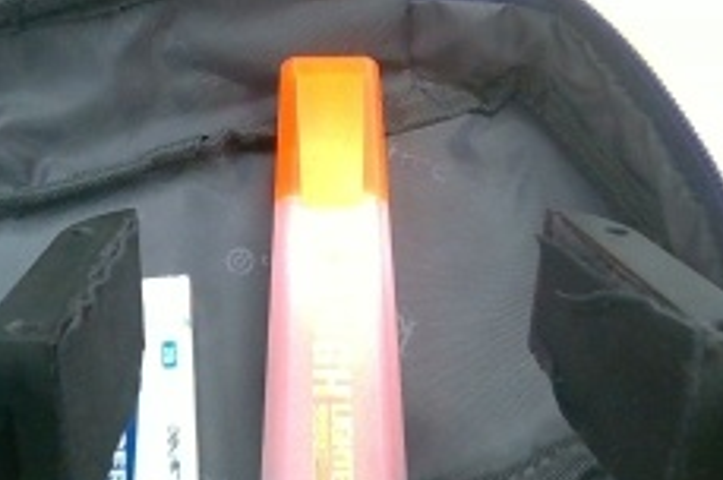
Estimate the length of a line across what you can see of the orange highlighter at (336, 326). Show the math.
Real size ≈ 2.4 cm
Edge pixels: (269, 326), (396, 326)
Apparent size = 396 − 269 = 127 px
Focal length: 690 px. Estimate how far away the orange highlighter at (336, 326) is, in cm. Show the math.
Depth = focal length × real size / apparent size = 690 × 2.4 / 127 = 13.0 cm
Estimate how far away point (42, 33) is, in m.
0.155
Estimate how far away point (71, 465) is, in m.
0.071
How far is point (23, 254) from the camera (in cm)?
15.2
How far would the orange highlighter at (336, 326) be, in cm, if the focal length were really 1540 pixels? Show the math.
Depth = focal length × real size / apparent size = 1540 × 2.4 / 127 = 29.1 cm
